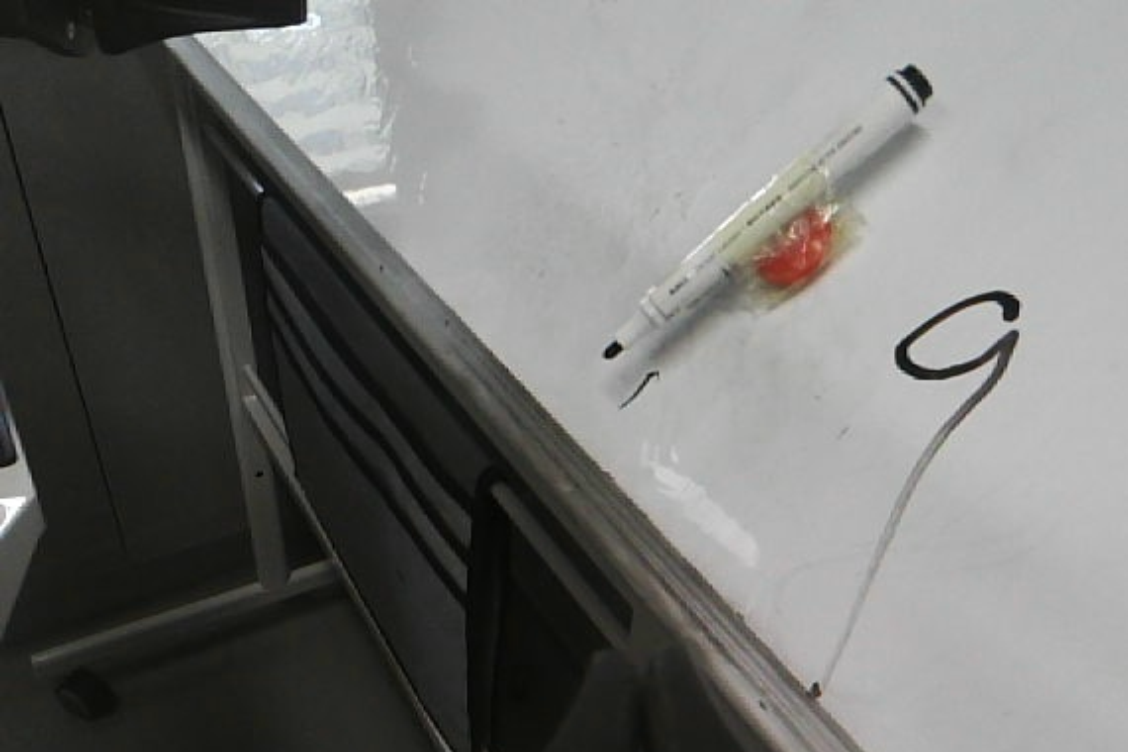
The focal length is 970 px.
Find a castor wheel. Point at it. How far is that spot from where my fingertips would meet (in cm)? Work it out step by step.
Where the fingertips would meet: at (646, 717), depth: about 11.7 cm
Castor wheel: at (86, 693), depth: about 119.1 cm
Ahead = object depth - fingertip depth = 119.1 - 11.7 = 107.4 cm
Right of the fingertips: about -67.7 cm
Down from the fingertips: about 25.9 cm
Total distance = sqrt(ahead^2 + right^2 + down^2) = sqrt(107.4^2 + (-67.7)^2 + 25.9^2) = 129.6 cm
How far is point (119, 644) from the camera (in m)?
1.238
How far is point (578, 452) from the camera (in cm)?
35.8
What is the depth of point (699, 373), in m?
0.343
